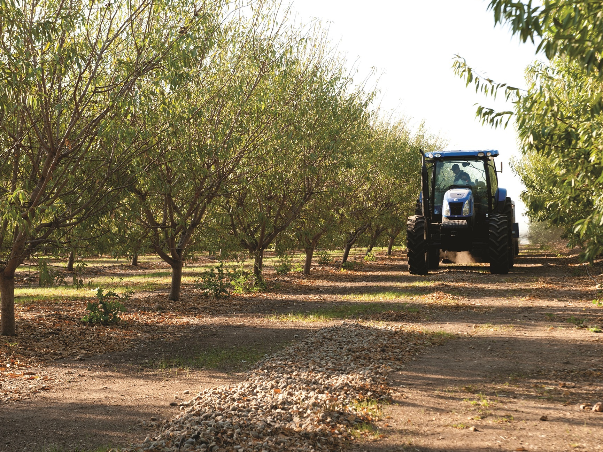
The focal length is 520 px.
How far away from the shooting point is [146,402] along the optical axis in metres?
5.75

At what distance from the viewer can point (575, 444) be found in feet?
13.7

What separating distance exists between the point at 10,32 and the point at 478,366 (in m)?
7.62

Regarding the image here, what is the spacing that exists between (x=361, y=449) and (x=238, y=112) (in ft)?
27.6

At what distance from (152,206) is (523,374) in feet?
29.5

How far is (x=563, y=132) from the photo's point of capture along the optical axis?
5.50 m

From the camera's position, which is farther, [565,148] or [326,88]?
[326,88]

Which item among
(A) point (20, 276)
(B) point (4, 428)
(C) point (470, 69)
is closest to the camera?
(B) point (4, 428)

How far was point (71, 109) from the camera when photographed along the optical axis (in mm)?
7459

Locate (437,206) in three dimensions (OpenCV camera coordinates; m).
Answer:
(4.42, -0.63, 16.80)

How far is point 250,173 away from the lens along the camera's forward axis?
12707 millimetres

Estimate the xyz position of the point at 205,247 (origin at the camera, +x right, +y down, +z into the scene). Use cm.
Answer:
(-253, 57, 1366)

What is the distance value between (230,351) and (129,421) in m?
3.16

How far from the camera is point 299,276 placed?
67.6 feet

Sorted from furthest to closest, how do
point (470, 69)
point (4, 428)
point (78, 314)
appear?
1. point (78, 314)
2. point (470, 69)
3. point (4, 428)

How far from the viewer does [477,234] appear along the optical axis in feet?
53.5

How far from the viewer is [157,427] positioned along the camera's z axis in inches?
195

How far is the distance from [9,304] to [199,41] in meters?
5.58

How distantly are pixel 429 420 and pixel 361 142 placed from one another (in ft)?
41.6

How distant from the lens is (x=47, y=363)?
7.63m

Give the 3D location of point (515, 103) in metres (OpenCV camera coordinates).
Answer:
(2.58, -1.48, 6.23)

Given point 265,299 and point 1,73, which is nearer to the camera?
point 1,73

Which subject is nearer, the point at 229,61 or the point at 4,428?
the point at 4,428
